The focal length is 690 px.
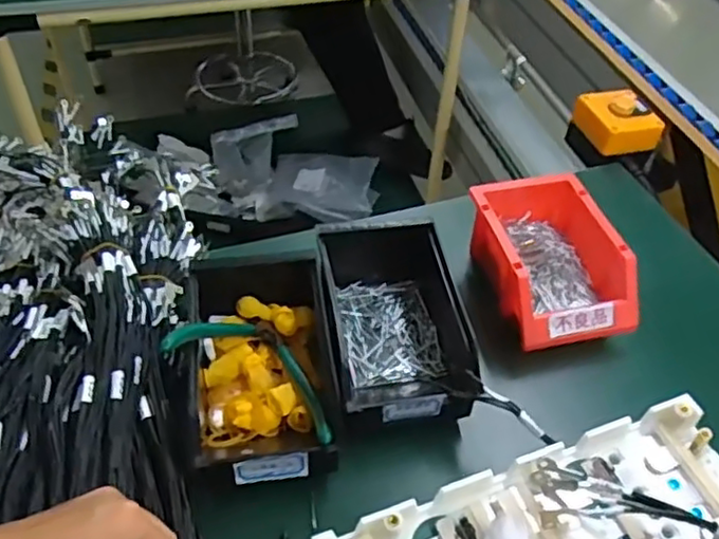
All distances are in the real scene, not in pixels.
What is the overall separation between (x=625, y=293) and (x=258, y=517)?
35.4 centimetres

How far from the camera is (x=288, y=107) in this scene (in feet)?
7.292

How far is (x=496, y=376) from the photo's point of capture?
23.20 inches

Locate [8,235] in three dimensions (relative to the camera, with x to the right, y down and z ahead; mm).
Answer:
(-317, -31, 619)

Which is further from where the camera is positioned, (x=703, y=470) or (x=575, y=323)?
(x=575, y=323)

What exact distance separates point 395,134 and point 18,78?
987 millimetres

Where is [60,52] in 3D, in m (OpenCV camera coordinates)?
(-0.991, -0.721, 2.272)

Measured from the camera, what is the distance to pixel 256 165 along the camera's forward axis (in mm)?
1616

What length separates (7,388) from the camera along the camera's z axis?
0.496 meters

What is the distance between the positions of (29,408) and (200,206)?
1176mm

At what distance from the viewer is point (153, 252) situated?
0.615 metres

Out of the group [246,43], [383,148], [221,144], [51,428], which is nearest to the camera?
[51,428]

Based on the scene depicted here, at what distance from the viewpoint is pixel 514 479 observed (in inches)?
13.84

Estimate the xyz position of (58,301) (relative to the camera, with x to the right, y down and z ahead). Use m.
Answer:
(-0.246, 0.026, 0.560)

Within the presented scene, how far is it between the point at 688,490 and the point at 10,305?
513 mm

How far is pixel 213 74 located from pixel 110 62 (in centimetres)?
34.8

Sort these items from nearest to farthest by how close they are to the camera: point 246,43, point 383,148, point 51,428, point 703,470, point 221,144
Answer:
1. point 703,470
2. point 51,428
3. point 221,144
4. point 383,148
5. point 246,43

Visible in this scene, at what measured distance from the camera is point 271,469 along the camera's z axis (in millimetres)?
484

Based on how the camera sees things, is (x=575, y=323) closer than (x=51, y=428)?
No

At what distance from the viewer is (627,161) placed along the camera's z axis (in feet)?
2.698

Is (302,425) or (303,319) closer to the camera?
(302,425)

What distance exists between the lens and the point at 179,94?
96.82 inches

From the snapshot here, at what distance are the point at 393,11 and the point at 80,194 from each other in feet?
4.910
